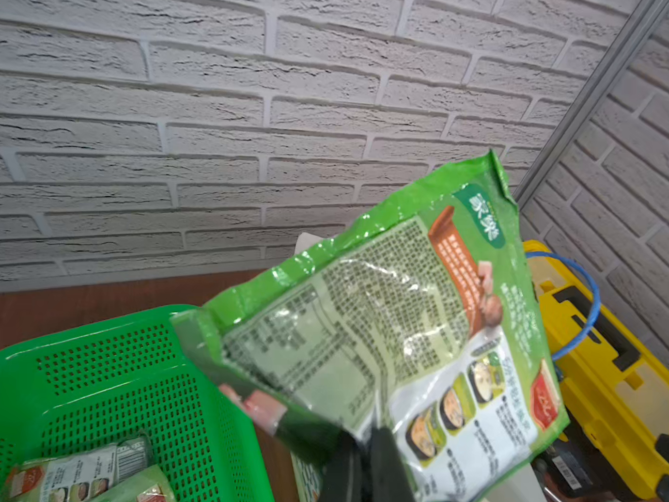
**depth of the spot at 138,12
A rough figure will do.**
0.38 m.

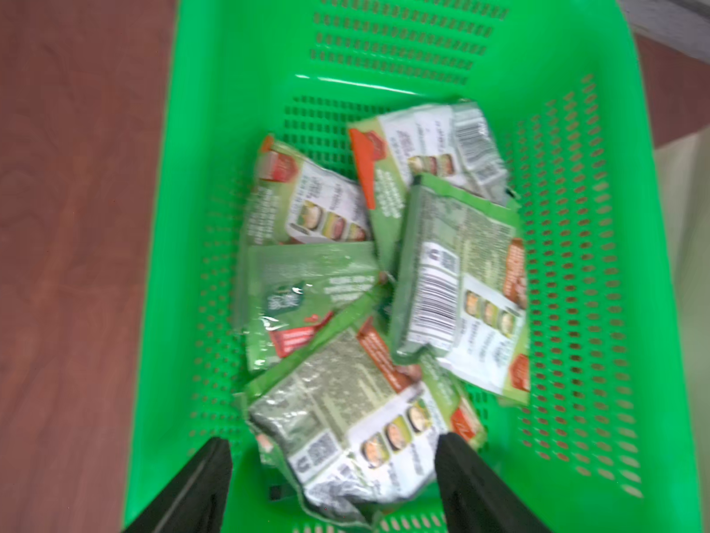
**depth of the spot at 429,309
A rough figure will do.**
0.19 m.

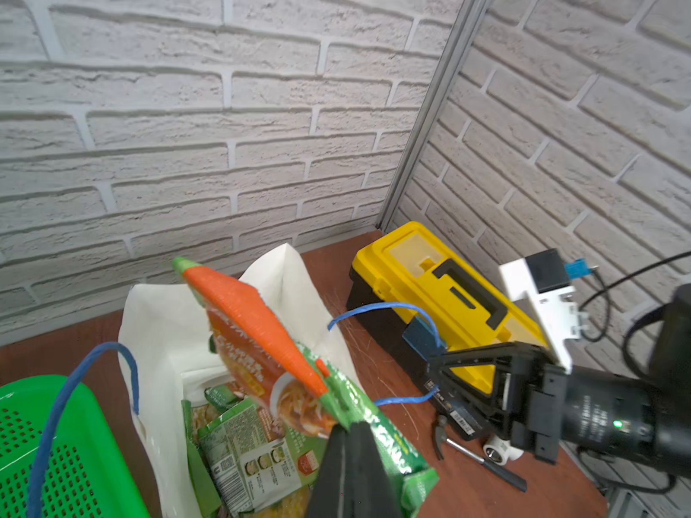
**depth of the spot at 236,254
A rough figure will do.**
0.63 m.

